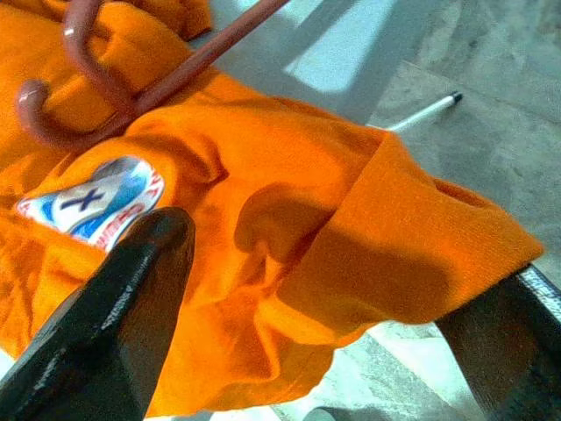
> For the log: distance between the spot at pixel [547, 63] and the spot at pixel [301, 171] (m)? Answer in a sentence.
The spot at pixel [301, 171] lies at a distance from the spot at pixel [547, 63] of about 1.009 metres.
> Which is further off, the spot at pixel [547, 63] or the spot at pixel [518, 318]? Answer in a sentence.
Of the pair the spot at pixel [547, 63] and the spot at pixel [518, 318], the one farther out is the spot at pixel [547, 63].
> Guess how far the spot at pixel [81, 330] is from the lens. Measure in m. Answer in a sentence.
The spot at pixel [81, 330] sits 0.057 metres from the camera.
> What's the depth of the spot at pixel [219, 206] in this frame (m)? Answer in a sentence.
The spot at pixel [219, 206] appears at a camera distance of 0.124 metres.
> Looking at this photo, what's the depth of the spot at pixel [479, 292] (m)? Answer in a sentence.
The spot at pixel [479, 292] lies at roughly 0.066 metres from the camera.
> distance from camera to the spot at pixel [178, 210] (m)? Answer in a sentence.
The spot at pixel [178, 210] appears at a camera distance of 0.094 metres.
> How far from the camera would you say the spot at pixel [301, 171] is (m)? Answer in a sentence.
From where the picture was taken, the spot at pixel [301, 171] is about 0.105 metres away.
